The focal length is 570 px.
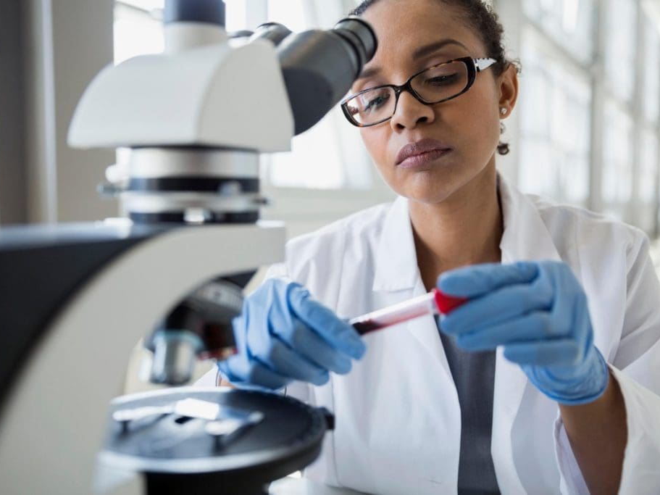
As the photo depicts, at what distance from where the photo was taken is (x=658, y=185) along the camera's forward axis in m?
12.1

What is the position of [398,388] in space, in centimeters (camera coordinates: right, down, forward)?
(13, 27, 109)

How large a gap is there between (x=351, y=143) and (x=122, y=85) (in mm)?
3230

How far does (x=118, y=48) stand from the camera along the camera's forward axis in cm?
135

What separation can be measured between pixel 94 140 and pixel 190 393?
1.03 ft

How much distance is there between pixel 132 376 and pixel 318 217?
1.33 m

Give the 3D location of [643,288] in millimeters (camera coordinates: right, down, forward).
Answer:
(618, 81, 1141)

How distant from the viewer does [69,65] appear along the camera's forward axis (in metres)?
1.18

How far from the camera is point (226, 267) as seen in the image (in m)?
0.46

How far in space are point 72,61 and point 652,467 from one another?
1.28m

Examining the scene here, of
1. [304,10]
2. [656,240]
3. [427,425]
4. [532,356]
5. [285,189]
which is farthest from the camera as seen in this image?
[656,240]

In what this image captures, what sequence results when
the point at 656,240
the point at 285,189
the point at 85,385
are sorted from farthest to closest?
1. the point at 656,240
2. the point at 285,189
3. the point at 85,385

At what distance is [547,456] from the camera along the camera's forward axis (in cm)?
102

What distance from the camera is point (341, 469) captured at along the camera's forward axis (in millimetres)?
1089

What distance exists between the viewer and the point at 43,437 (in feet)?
1.17

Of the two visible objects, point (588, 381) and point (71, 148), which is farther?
point (71, 148)

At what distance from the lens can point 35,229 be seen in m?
0.44

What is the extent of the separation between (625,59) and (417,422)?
9.31 meters

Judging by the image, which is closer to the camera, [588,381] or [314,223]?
[588,381]

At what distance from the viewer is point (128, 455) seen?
1.52 ft

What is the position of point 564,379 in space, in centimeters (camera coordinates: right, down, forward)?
(31, 17, 76)

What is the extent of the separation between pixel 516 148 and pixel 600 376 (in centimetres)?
329
